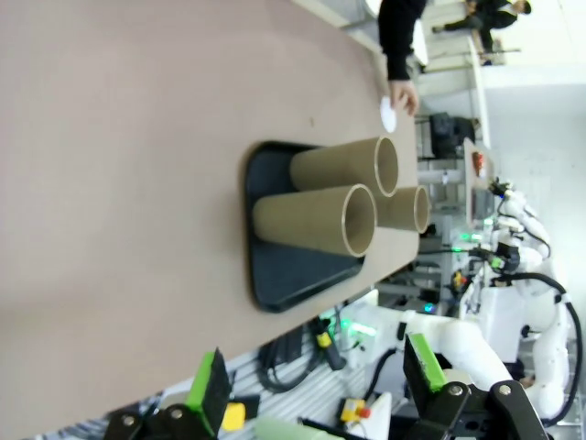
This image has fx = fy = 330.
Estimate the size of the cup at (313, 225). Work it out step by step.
Actual size ≈ 16.5 cm
Edge pixels: (256, 233), (375, 218)
Size in the image = √((375 − 256)² + (233 − 218)²) = 120 px
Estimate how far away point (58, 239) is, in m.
0.269
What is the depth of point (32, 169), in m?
0.244
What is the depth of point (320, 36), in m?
0.598
